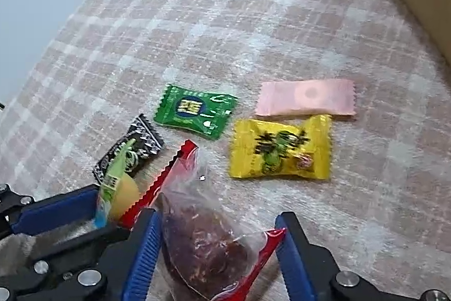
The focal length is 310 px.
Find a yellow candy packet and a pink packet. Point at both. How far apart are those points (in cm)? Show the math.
Yellow candy packet: pixel (264, 147), depth ≈ 13.9 cm
Pink packet: pixel (309, 96), depth ≈ 14.4 cm
Difference across the image ≈ 3.3 cm
Depth difference = 14.4 - 13.9 = 0.5 cm
Straight-line distance = sqrt(difference across the image^2 + depth difference^2) = sqrt(3.3^2 + 0.5^2) = 3.3 cm
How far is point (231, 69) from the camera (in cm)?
17.7
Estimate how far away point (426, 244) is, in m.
0.10
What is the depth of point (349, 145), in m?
0.13
